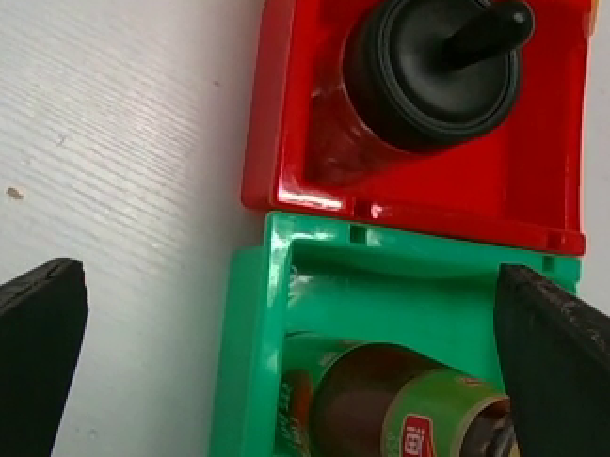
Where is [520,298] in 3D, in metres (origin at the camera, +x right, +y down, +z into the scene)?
(0.038, 0.012, 0.129)

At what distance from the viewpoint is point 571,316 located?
0.110 m

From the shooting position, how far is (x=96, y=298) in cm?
31.5

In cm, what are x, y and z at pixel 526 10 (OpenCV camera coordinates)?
(6.7, -6.6, 21.9)

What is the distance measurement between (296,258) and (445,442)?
0.154m

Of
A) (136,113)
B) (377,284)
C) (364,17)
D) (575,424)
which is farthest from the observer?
(377,284)

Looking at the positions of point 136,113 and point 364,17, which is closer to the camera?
point 364,17

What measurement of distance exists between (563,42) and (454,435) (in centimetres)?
23.3

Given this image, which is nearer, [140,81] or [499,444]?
[499,444]

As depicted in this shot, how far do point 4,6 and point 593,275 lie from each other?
33.1 cm

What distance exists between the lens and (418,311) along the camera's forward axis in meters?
0.369

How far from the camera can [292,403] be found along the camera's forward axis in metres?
0.273

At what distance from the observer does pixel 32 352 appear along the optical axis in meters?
0.125

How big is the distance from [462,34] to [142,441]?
8.29 inches

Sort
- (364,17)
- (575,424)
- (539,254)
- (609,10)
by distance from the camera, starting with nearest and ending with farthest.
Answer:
1. (575,424)
2. (364,17)
3. (539,254)
4. (609,10)

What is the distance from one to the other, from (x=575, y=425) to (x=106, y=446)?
0.820ft

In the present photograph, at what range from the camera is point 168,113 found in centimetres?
33.1

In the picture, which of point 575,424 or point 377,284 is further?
point 377,284

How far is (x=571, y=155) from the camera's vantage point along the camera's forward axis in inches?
14.24

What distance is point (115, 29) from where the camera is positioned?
0.325 m

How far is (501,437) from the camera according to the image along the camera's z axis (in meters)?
0.186

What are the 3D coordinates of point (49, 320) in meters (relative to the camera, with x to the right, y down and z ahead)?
(-0.045, 0.016, 0.133)

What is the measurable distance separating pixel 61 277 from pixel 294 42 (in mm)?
161
